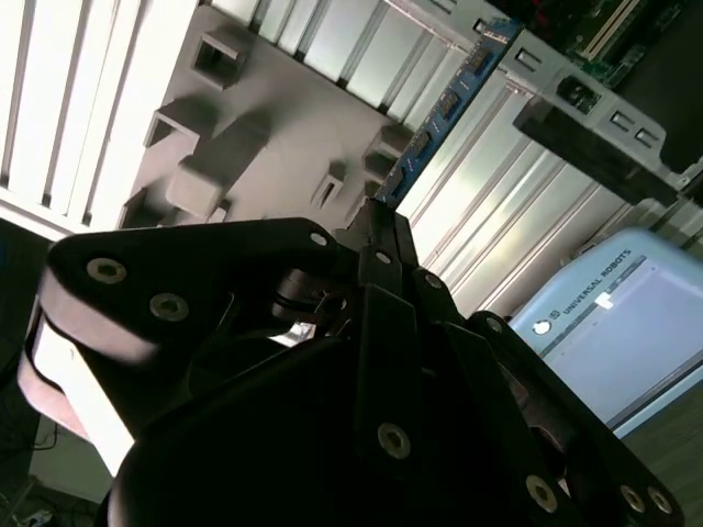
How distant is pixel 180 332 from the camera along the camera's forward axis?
7.2cm

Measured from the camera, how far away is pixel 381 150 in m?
0.36

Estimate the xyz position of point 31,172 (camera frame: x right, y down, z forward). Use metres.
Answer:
(-0.302, -0.082, 0.407)

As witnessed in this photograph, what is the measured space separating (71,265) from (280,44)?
318 mm

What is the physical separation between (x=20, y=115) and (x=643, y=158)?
0.47 meters

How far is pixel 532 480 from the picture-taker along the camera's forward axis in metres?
0.07

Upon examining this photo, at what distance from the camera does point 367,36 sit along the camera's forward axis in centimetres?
33.4

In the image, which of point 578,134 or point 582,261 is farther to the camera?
point 582,261

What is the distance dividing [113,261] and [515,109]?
1.156ft

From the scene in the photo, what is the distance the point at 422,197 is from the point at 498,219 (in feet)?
0.25

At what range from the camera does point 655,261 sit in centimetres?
38.1

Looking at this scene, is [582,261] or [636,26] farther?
[582,261]

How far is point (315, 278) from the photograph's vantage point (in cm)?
11.1

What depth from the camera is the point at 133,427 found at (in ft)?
0.22

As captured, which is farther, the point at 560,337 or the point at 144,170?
the point at 560,337

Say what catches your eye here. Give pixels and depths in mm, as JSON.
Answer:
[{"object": "ram", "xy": [444, 104], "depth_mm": 167}]

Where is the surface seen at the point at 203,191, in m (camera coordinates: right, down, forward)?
(-0.085, -0.040, 0.252)

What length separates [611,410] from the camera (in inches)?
19.79
